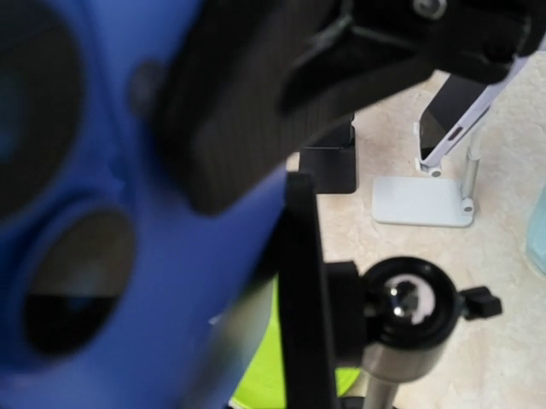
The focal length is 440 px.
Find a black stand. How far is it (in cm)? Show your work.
Pixel: (328, 159)
Opposite edges: (299, 158), (356, 154)
Apparent size = sqrt((356 - 299)^2 + (158 - 154)^2) = 57 px
Real size: about 7.0 cm
Distance = focal length * real size / apparent size = 440 * 7.0 / 57 = 54.0 cm
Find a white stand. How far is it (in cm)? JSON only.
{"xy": [403, 200], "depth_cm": 47.5}
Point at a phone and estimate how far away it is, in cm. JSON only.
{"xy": [463, 101], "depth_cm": 34.3}
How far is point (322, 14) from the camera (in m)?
0.047
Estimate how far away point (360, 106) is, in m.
0.072
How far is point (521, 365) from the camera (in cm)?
34.6
